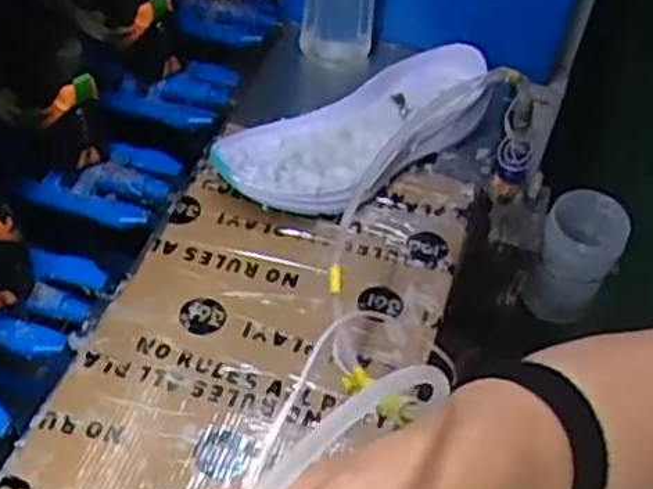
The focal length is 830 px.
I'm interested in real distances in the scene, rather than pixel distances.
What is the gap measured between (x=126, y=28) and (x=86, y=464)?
1.554 ft

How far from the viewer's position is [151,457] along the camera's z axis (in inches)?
21.32

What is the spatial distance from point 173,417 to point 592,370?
11.79 inches

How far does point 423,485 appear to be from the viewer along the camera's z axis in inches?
10.56

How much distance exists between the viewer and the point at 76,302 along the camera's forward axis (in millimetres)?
667

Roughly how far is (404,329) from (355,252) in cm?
8.2

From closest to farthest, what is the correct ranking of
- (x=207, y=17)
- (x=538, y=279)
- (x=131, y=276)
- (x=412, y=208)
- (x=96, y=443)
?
(x=96, y=443) < (x=131, y=276) < (x=412, y=208) < (x=538, y=279) < (x=207, y=17)

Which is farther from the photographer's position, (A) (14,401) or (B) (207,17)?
(B) (207,17)

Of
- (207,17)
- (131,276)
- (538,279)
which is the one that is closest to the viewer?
(131,276)

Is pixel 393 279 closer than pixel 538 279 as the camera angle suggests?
Yes

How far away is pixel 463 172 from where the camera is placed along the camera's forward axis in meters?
0.773

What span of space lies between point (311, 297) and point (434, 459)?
0.363 m

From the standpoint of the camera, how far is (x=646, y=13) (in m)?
0.904

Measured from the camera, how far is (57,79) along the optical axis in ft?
2.290

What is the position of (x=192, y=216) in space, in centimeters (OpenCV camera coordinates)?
(-11.2, -2.3, 69.4)

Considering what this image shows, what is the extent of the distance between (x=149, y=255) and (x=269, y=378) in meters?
0.150

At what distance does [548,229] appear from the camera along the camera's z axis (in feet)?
2.620

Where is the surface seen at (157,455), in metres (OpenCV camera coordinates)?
(-0.111, 0.138, 0.543)

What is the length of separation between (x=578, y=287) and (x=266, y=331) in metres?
0.359

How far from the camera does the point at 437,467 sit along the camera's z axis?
276 mm

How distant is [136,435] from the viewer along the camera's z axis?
55.2 cm

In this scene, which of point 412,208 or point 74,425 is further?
point 412,208

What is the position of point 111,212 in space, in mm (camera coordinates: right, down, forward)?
(-196, -29, 754)
